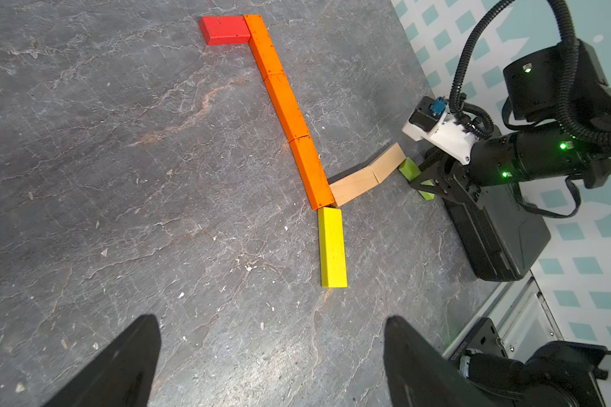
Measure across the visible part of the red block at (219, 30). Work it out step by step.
Real span ≈ 6.5 cm
Edge pixels: (201, 30), (249, 30)
Span in pixels = 249 - 201 = 48 px
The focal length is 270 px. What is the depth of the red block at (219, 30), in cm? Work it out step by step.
Distance = focal length × real span / span in pixels = 270 × 6.5 / 48 = 36.6 cm
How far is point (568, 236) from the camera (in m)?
0.50
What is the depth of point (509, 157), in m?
0.33
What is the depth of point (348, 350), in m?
0.32
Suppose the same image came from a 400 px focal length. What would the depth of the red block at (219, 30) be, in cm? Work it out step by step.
Distance = focal length × real span / span in pixels = 400 × 6.5 / 48 = 54.2 cm
